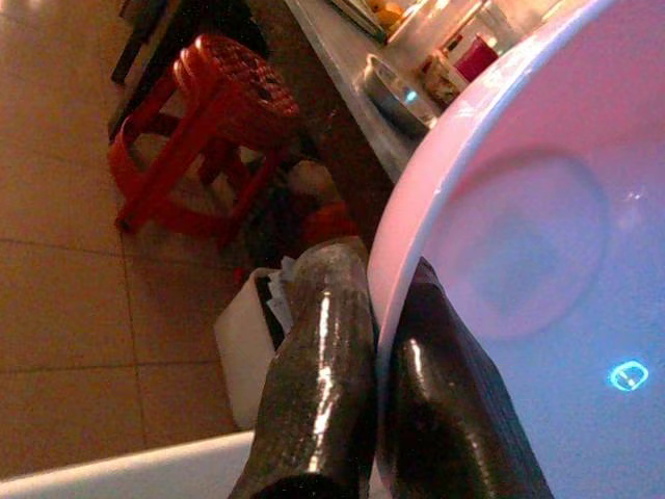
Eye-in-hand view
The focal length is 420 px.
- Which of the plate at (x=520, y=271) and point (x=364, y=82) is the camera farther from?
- Point (x=364, y=82)
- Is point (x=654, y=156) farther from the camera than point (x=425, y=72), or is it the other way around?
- Point (x=425, y=72)
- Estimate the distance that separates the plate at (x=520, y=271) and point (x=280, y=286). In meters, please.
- Approximately 0.788 m
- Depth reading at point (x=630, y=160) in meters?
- Approximately 0.125 m
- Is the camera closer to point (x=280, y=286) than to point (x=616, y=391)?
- No
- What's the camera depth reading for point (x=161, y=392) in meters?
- Approximately 0.840 m
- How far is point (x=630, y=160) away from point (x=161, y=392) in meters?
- Approximately 0.896 m
